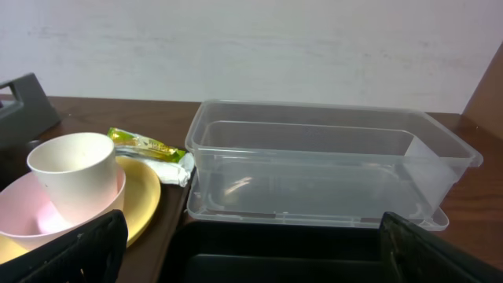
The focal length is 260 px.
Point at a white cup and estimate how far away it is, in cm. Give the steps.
Pixel: (71, 162)
Opposite edges: (59, 137), (105, 207)
Span in the image = sqrt((105 - 59)^2 + (207 - 137)^2) = 84 px
Real span ≈ 9.1 cm
Depth = focal length * real span / span in the image = 260 * 9.1 / 84 = 28.2 cm
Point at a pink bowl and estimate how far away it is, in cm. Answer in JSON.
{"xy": [34, 224], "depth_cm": 27.4}
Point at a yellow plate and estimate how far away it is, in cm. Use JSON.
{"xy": [142, 180], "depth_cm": 33.6}
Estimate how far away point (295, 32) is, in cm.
53.3
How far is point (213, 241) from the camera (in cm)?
27.6
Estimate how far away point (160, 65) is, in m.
0.570
